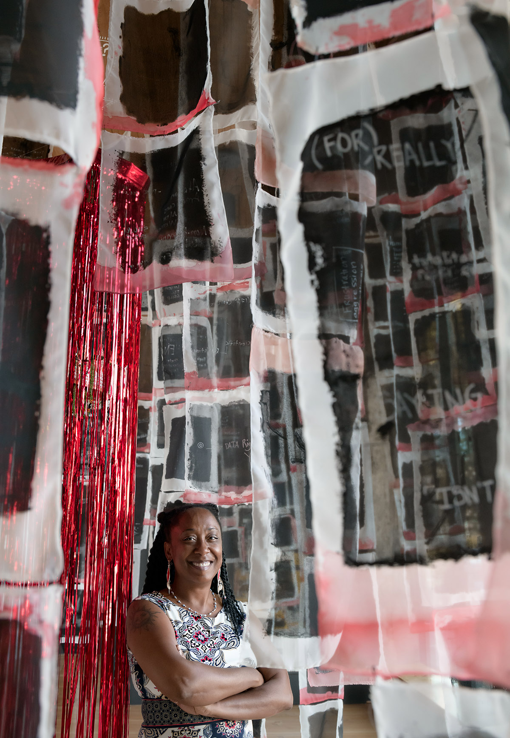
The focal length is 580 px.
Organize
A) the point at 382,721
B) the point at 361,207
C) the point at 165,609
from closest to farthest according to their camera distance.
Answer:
the point at 382,721 → the point at 361,207 → the point at 165,609

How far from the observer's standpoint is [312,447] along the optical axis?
67 cm

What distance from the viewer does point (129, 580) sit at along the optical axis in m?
1.16

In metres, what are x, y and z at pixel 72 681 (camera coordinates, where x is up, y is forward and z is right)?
(-0.61, 1.12, -0.35)

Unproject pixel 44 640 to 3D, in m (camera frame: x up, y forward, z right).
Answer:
(-0.32, 0.68, -0.25)

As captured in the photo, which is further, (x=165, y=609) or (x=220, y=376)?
(x=165, y=609)

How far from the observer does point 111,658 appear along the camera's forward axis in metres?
1.15

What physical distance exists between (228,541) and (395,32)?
1112 mm

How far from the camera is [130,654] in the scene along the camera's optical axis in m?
1.17

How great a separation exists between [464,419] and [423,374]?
0.22 feet

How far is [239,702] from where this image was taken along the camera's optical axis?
1142 millimetres

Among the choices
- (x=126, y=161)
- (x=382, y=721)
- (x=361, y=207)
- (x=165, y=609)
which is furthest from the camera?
(x=165, y=609)

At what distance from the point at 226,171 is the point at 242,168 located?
0.03 metres

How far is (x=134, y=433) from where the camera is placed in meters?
1.17

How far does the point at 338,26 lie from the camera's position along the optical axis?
0.75 meters

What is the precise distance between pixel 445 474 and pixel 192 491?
23.4 inches

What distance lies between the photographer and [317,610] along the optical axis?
25.8 inches

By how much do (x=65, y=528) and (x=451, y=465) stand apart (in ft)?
2.31

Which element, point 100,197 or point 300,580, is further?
point 100,197

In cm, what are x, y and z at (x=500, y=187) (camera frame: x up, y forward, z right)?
(20, 65, 28)

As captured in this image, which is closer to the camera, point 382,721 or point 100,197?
point 382,721

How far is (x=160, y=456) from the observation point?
1.83m

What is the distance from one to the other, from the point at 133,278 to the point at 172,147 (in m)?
0.22
